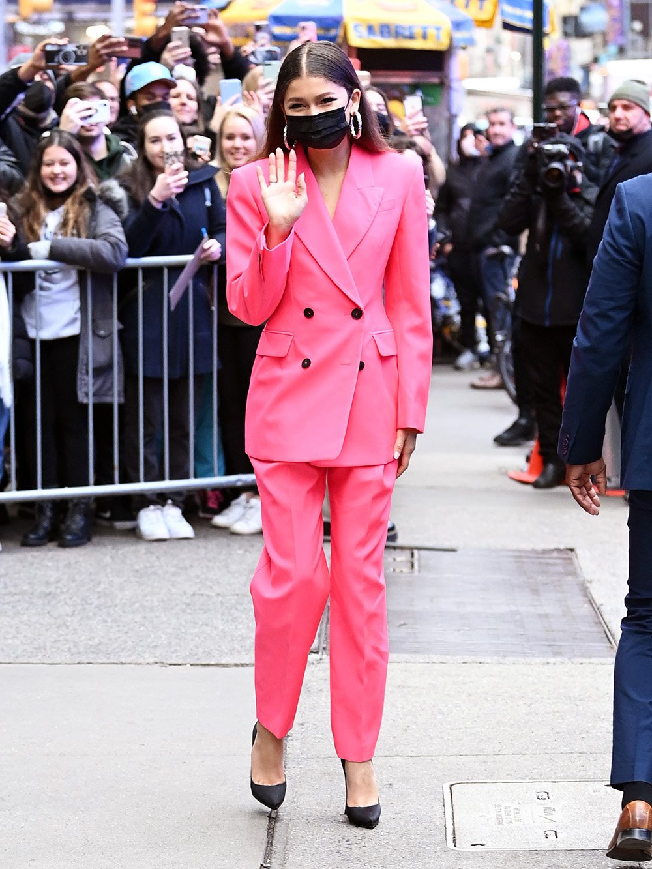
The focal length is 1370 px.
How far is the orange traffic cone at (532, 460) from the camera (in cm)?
857.8
